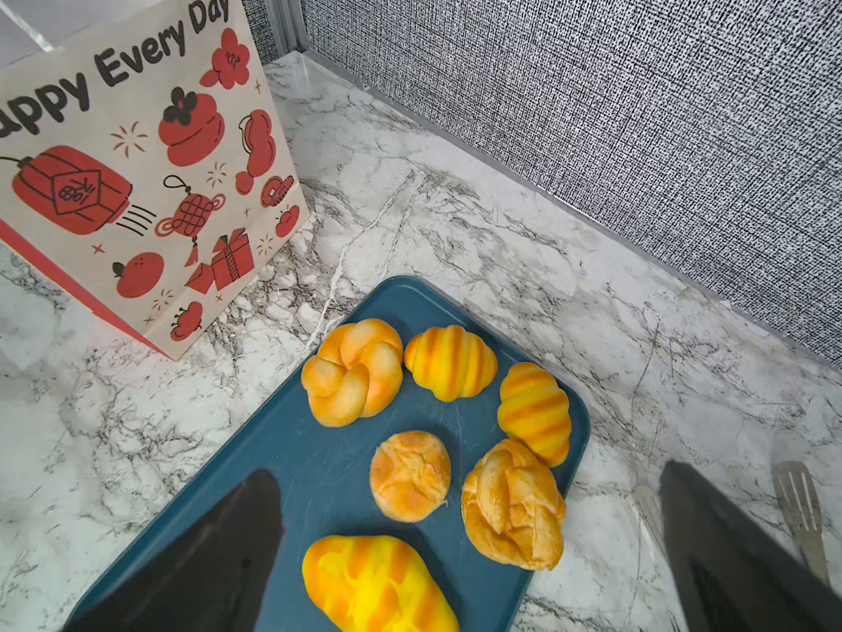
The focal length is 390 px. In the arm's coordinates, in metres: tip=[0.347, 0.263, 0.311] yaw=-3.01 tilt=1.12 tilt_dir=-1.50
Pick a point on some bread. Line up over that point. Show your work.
Bread: pixel (411, 472)
Going straight down, the gripper lands at: (425, 561)
Offset right in the image ≈ -0.016 m
Offset up in the image ≈ 0.056 m
Image right, in the arm's axes = (cos(yaw), sin(yaw)) = (cos(-3.01), sin(-3.01)) = (-0.991, -0.131)
Image up, in the arm's axes = (-sin(yaw), cos(yaw)) = (0.131, -0.991)
Move = offset right * image right + offset up * image up = -0.016 * (-0.991, -0.131) + 0.056 * (0.131, -0.991) = (0.023, -0.053) m
Goal = tip + move = (0.347, 0.263) + (0.023, -0.053) = (0.370, 0.210) m
Distance to move = sqrt(0.023^2 + (-0.053)^2) = 0.058 m
Lined up before moving (within 0.02 m)? 0.058 >= 0.02, so no
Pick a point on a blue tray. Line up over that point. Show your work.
Blue tray: pixel (318, 460)
Going straight down, the gripper lands at: (425, 561)
Offset right in the image ≈ -0.101 m
Offset up in the image ≈ 0.070 m
Image right, in the arm's axes = (cos(yaw), sin(yaw)) = (cos(-3.01), sin(-3.01)) = (-0.991, -0.131)
Image up, in the arm's axes = (-sin(yaw), cos(yaw)) = (0.131, -0.991)
Move = offset right * image right + offset up * image up = -0.101 * (-0.991, -0.131) + 0.070 * (0.131, -0.991) = (0.109, -0.056) m
Goal = tip + move = (0.347, 0.263) + (0.109, -0.056) = (0.456, 0.207) m
Distance to move = sqrt(0.109^2 + (-0.056)^2) = 0.123 m
Lined up before moving (within 0.02 m)? 0.123 >= 0.02, so no
